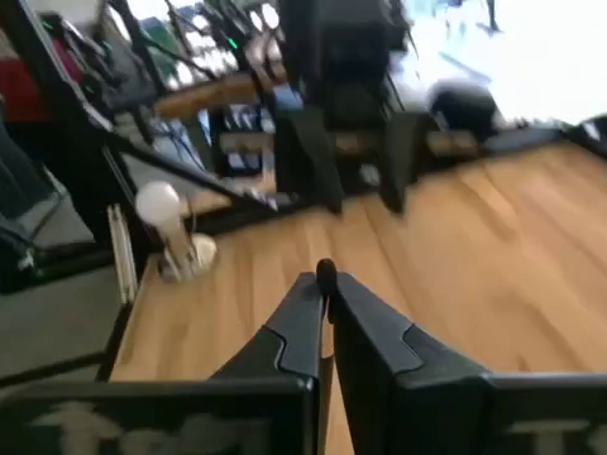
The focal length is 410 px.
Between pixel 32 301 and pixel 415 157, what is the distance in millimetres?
2537

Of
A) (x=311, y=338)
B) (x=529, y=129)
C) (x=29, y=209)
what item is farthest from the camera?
(x=29, y=209)

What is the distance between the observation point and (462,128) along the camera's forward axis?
0.283 meters

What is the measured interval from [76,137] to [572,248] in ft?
2.176

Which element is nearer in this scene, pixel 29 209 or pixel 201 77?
pixel 201 77

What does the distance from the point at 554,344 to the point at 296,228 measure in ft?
1.257

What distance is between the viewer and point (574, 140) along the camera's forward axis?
66.2 cm

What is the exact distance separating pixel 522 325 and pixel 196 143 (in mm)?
1516

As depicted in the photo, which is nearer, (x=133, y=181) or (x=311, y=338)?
(x=311, y=338)

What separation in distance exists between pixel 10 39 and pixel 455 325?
63.1 centimetres

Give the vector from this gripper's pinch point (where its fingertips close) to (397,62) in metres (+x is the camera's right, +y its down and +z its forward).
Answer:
(0.055, -0.128, 0.167)

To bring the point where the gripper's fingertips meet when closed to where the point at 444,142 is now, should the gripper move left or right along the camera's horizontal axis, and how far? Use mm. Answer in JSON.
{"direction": "right", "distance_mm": 87}

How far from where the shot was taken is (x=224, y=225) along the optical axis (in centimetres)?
69.7

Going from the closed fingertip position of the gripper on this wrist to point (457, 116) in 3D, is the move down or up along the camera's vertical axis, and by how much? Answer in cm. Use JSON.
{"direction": "up", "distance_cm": 9.2}

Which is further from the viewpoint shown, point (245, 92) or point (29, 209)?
point (29, 209)

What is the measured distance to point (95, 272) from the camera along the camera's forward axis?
706mm

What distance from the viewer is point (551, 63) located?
2950mm

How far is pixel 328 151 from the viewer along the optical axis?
237 millimetres

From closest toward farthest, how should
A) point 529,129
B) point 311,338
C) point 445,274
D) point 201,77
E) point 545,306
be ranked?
point 311,338 < point 545,306 < point 445,274 < point 529,129 < point 201,77

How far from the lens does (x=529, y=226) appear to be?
0.537 m

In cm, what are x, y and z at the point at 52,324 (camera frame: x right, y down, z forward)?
(-124.0, 47.8, 199.5)

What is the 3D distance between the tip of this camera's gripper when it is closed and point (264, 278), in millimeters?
480

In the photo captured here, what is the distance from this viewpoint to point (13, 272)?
2.290 ft

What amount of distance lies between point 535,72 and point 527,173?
2.726 m

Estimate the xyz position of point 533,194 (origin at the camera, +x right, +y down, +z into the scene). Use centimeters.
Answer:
(32.4, -4.7, 58.7)

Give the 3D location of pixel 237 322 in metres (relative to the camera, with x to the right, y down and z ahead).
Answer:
(-0.085, 0.121, 0.523)

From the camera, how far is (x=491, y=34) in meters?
3.780
